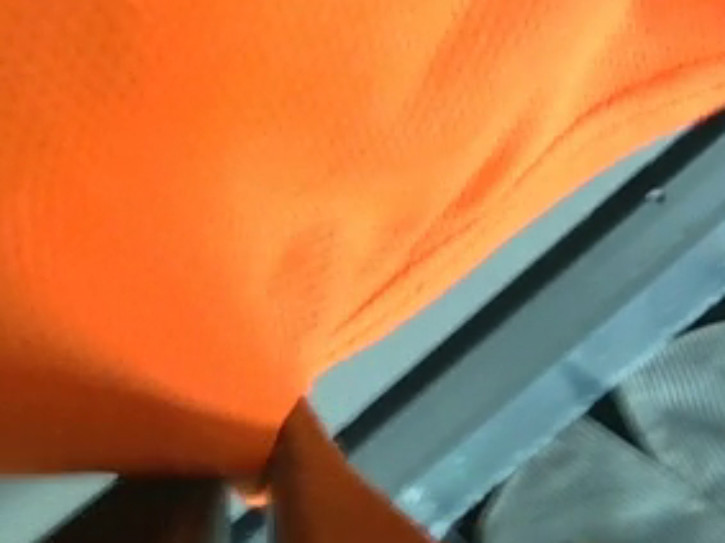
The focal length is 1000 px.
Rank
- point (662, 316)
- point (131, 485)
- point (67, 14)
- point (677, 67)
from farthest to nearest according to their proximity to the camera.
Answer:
point (662, 316) → point (677, 67) → point (131, 485) → point (67, 14)

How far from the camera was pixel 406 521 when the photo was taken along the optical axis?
9.4 centimetres

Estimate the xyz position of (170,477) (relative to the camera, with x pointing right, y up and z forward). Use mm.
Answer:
(-20, -22, 103)

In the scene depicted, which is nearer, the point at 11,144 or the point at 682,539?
the point at 11,144

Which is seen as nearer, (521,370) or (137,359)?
(137,359)

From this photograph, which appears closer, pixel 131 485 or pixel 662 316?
pixel 131 485

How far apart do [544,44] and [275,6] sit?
0.161ft

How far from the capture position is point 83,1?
7.4cm

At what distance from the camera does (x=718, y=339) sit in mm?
1079

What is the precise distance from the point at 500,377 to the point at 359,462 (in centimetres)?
6.8

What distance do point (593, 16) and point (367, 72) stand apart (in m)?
0.042

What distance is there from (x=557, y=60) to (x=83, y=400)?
2.98 inches

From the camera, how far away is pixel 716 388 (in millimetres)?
1079

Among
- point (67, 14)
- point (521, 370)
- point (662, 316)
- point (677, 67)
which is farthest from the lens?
point (662, 316)

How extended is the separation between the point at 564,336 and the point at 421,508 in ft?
0.531

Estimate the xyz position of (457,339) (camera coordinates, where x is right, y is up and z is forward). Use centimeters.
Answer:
(2.5, -1.9, 27.9)

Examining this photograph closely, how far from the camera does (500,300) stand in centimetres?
27.7

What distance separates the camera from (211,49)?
88 millimetres

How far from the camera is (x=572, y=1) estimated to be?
0.417ft

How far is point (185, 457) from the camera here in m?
0.107

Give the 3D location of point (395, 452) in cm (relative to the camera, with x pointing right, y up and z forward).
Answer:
(1.0, -5.9, 32.8)

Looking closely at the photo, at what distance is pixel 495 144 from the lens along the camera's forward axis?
13.9 centimetres

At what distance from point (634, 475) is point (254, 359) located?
1.026 m
